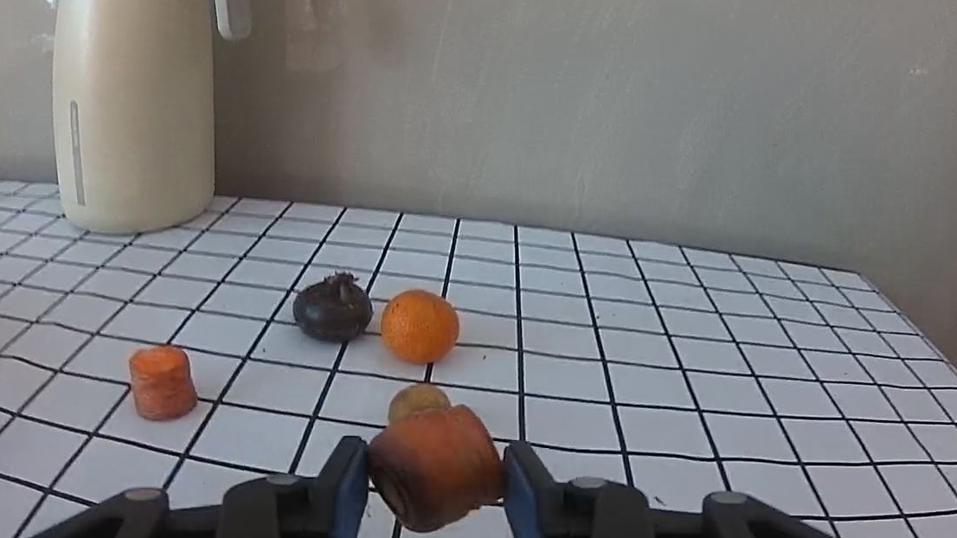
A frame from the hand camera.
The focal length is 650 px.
<question>Which has the shorter real-world length, the cream thermos jug or the dark mangosteen?
(1) the cream thermos jug
(2) the dark mangosteen</question>
<answer>2</answer>
<question>Taking the cream thermos jug as the reference, is the carrot chunk closer or farther from the camera's point of view?
(1) closer
(2) farther</question>
<answer>1</answer>
<question>With the cream thermos jug as reference, select right or left: where is the dark mangosteen in the image?
(1) right
(2) left</question>
<answer>1</answer>
<question>Using the wrist camera's axes, express the position of the carrot chunk at (439,470) relative to the dark mangosteen at (333,308) as left/right, up/down and forward/back distances.
(1) right: 5.5 centimetres, up: 3.2 centimetres, back: 20.9 centimetres
(2) left: 5.5 centimetres, up: 3.2 centimetres, back: 20.9 centimetres
(3) right: 5.5 centimetres, down: 3.2 centimetres, back: 20.9 centimetres
(4) left: 5.5 centimetres, down: 3.2 centimetres, back: 20.9 centimetres</question>
<answer>3</answer>
